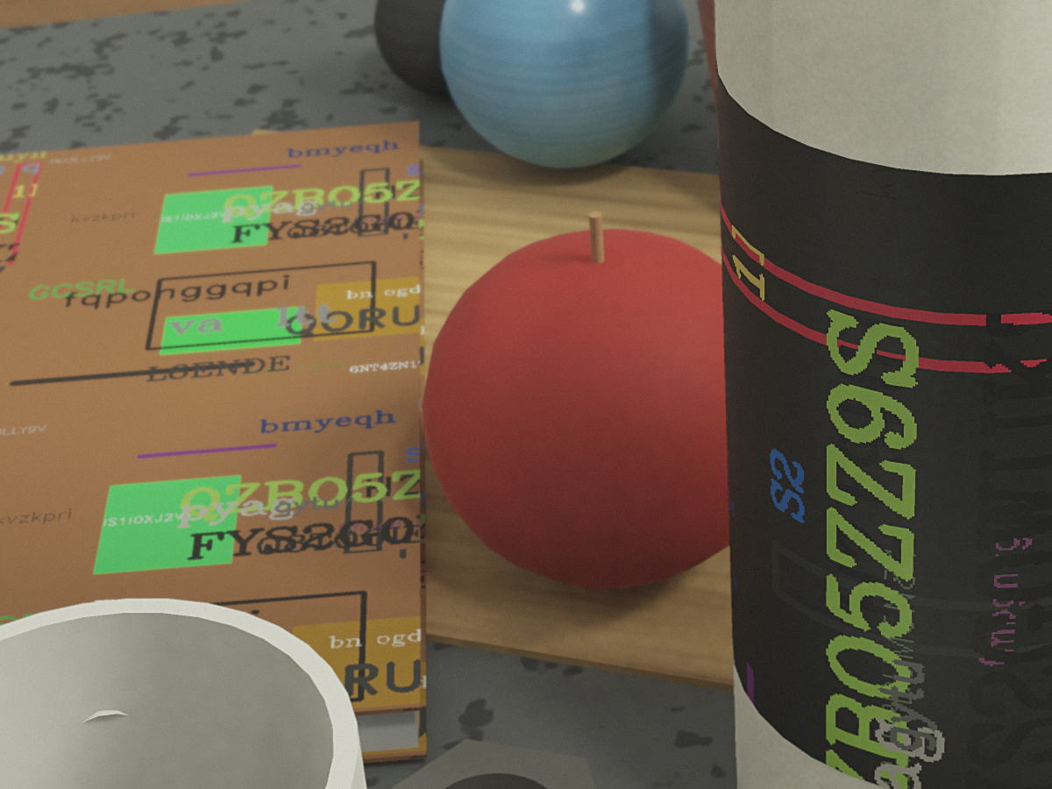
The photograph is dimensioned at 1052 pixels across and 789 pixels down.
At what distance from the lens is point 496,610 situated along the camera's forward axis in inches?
18.64

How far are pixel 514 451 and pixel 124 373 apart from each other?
133mm

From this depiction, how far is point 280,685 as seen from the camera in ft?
1.007

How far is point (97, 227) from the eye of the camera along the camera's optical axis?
23.45 inches

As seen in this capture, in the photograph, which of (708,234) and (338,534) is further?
(708,234)

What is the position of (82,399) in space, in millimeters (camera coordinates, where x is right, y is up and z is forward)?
(-101, -1, 528)

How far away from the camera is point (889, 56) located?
0.297 meters

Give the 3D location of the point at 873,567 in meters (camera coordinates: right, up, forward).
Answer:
(0.051, -0.026, 0.343)

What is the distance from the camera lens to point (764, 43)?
311mm

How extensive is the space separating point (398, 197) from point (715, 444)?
0.598 ft

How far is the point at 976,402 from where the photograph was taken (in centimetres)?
32.1

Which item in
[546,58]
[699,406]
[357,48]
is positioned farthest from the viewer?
[357,48]

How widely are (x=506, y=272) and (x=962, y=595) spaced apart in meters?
0.146

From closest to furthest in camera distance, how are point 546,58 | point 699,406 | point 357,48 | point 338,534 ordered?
point 699,406 → point 338,534 → point 546,58 → point 357,48

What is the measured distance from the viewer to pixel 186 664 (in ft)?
1.033

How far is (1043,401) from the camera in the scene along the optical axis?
32.1cm

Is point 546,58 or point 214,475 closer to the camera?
point 214,475

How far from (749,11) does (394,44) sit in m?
0.354

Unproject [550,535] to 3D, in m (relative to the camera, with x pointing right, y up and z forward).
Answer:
(0.005, -0.027, 0.445)

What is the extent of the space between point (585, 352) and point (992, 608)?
0.387 feet

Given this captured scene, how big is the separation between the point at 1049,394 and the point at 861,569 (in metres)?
0.042

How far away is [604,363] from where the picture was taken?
0.435 metres
